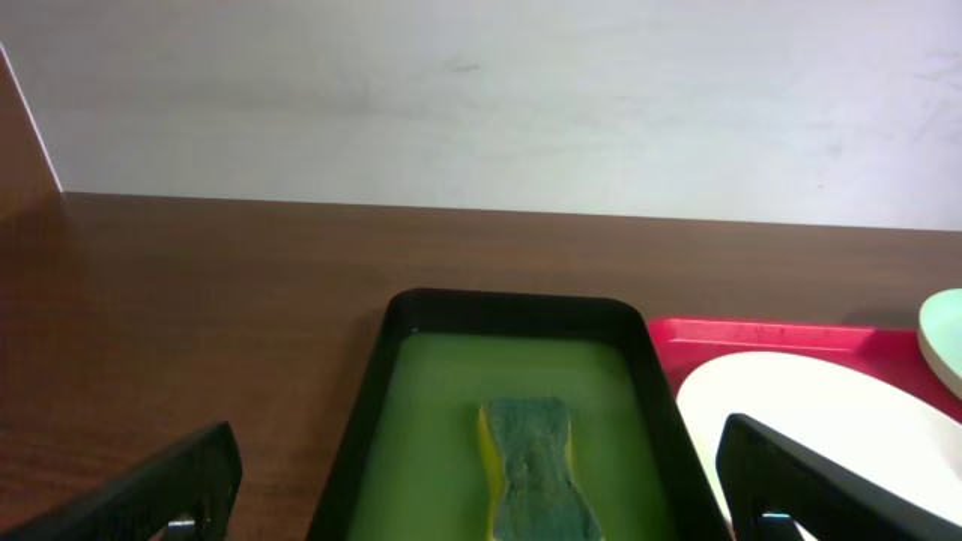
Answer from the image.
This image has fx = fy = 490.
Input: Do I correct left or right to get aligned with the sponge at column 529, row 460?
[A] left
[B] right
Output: B
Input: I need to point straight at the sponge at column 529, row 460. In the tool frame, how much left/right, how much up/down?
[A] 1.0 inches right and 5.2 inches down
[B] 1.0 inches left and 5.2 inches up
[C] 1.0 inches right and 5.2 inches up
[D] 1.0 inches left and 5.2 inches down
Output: A
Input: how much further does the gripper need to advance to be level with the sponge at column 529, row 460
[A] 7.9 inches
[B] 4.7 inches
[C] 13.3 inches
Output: B
